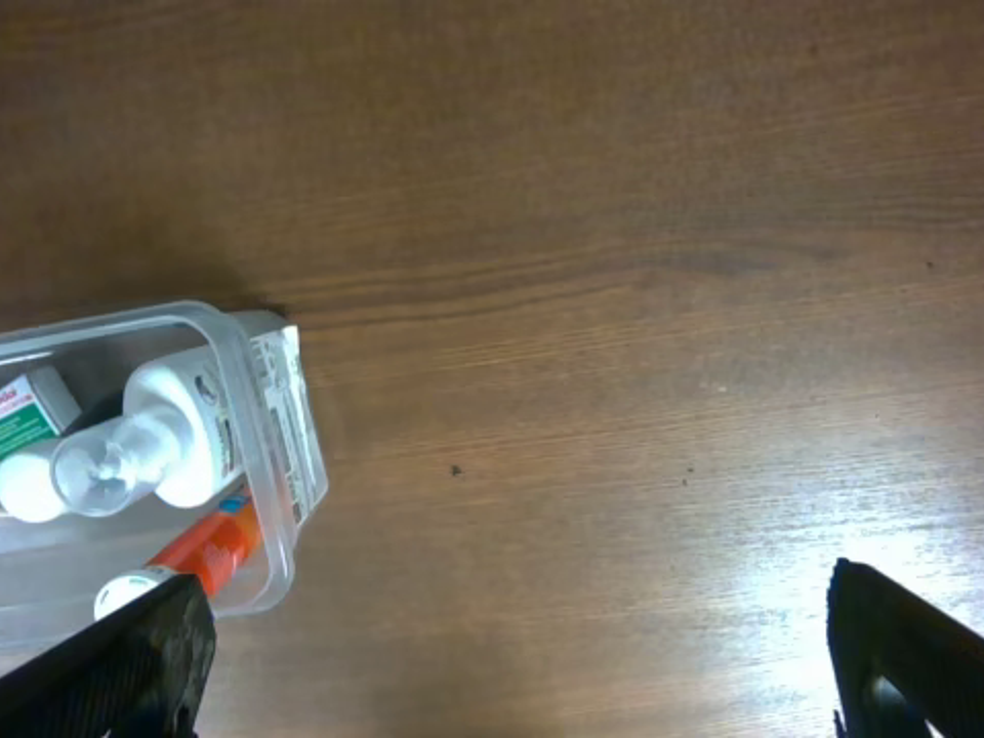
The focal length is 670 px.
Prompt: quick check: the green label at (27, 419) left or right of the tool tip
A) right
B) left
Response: B)

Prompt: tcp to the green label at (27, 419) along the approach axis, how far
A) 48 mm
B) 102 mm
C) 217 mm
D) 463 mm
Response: C)

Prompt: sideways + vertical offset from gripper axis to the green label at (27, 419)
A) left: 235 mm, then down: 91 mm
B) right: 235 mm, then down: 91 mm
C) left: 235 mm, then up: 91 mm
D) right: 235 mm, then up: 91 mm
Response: A)

